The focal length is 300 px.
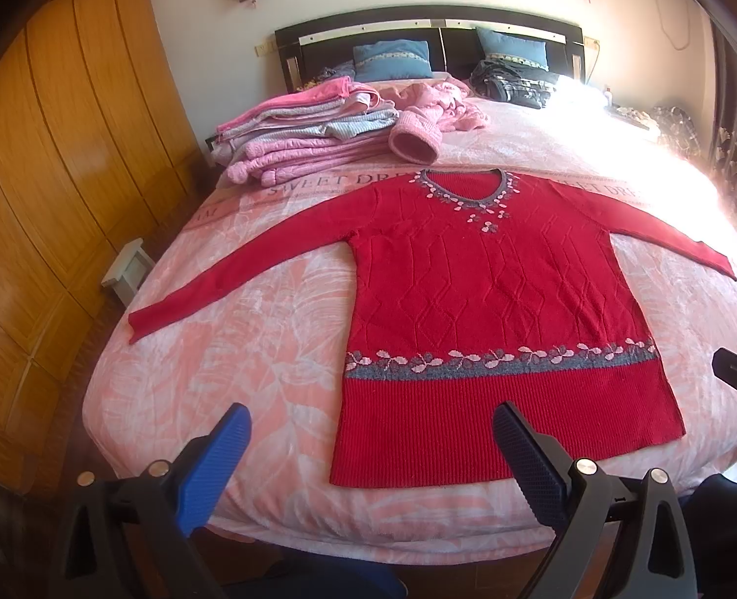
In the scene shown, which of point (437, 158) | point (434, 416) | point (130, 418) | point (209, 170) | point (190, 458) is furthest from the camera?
point (209, 170)

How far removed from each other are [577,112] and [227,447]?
1.74 m

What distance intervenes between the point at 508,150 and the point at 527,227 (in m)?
0.39

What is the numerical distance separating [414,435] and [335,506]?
0.10 meters

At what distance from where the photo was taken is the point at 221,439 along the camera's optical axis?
0.08 m

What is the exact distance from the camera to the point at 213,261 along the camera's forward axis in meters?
0.52

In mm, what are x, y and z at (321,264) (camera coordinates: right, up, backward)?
(-68, 51, -438)

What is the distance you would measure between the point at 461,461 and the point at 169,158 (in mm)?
2294

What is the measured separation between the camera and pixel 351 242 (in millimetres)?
443

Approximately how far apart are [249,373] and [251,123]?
61.6cm

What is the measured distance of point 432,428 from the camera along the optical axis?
254mm

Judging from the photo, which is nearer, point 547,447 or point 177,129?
point 547,447

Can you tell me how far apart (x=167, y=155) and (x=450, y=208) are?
2.04 metres

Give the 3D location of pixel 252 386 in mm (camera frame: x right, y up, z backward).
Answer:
(-133, -98, -316)

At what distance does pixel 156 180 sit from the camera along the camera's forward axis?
1.50 metres

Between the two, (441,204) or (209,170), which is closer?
(441,204)

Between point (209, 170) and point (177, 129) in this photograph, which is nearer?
point (177, 129)

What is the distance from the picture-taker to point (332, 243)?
0.47m

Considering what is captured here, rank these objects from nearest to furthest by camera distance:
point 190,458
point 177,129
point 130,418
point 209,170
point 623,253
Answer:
1. point 190,458
2. point 130,418
3. point 623,253
4. point 177,129
5. point 209,170

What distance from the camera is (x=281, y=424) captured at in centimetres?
28.1

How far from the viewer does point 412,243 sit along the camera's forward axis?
0.43 metres

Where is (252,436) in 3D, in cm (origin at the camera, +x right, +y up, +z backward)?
(-12.1, -14.0, -27.3)

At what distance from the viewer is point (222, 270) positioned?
47.2 centimetres
